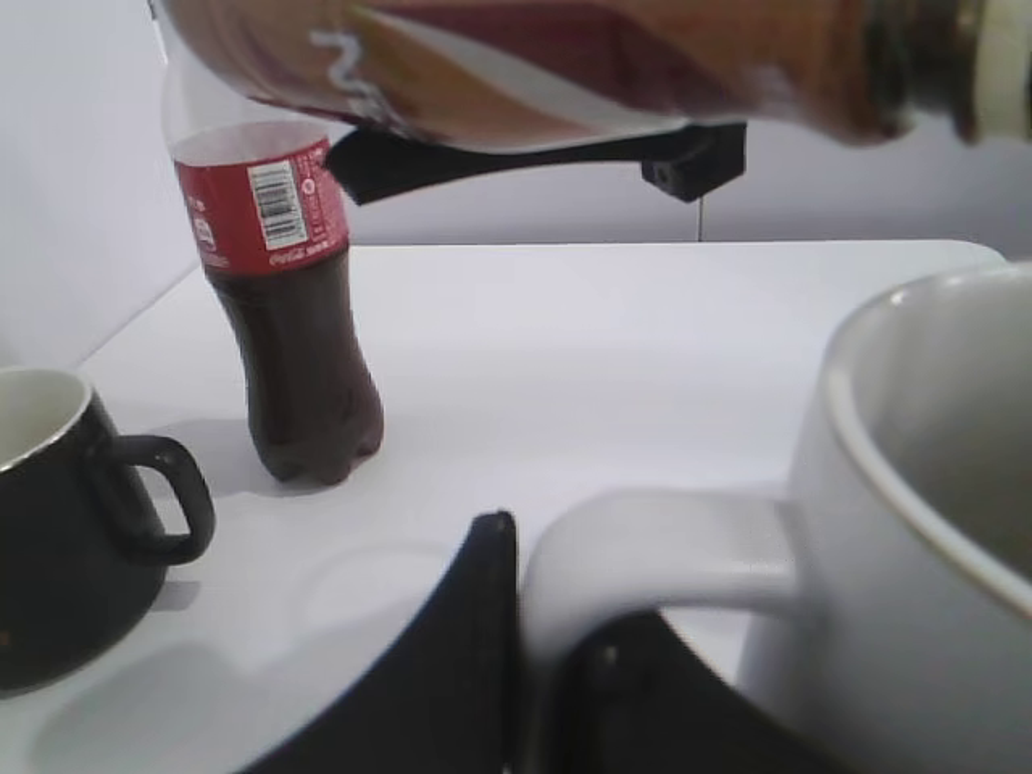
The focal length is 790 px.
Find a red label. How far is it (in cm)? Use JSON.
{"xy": [266, 216], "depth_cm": 30.4}
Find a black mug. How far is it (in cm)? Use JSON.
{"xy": [87, 549], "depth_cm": 28.1}
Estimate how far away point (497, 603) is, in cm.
9.0
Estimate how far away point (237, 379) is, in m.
0.46
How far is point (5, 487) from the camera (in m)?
0.26
